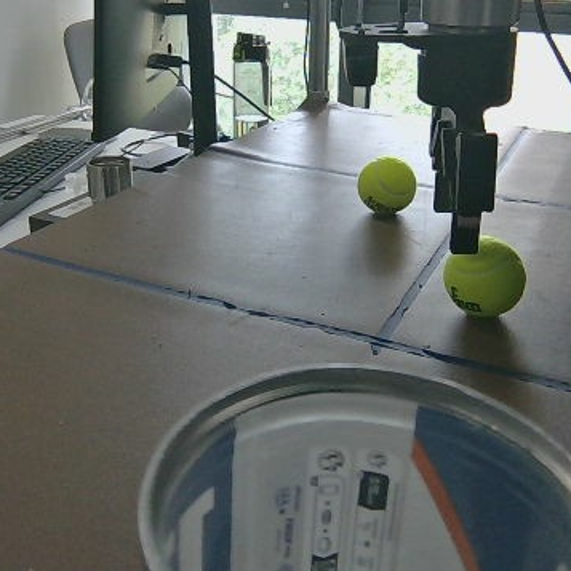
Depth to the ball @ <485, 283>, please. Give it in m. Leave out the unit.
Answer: 0.599
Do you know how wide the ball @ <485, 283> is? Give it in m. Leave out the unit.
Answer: 0.064
